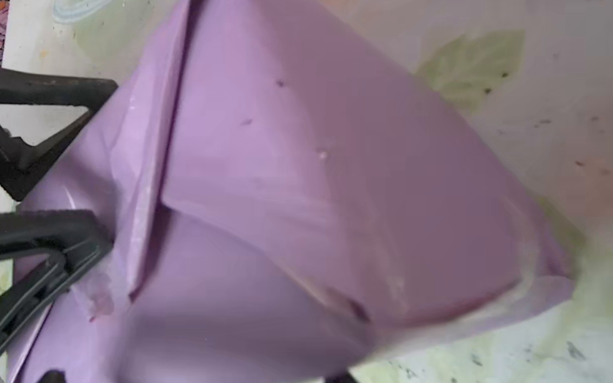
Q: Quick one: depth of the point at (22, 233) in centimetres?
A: About 9.4 cm from the camera.
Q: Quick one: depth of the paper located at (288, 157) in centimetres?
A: About 7.2 cm from the camera.
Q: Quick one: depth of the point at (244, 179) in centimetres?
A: About 7.6 cm from the camera.
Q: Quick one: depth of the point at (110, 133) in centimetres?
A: About 10.8 cm from the camera.
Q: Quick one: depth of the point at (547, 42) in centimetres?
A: About 17.7 cm from the camera.
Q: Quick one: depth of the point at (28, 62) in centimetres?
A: About 44.8 cm from the camera.
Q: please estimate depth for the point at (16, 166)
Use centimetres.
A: Roughly 15.8 cm from the viewpoint.
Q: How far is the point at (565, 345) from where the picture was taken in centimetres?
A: Somewhere near 17.3 cm.
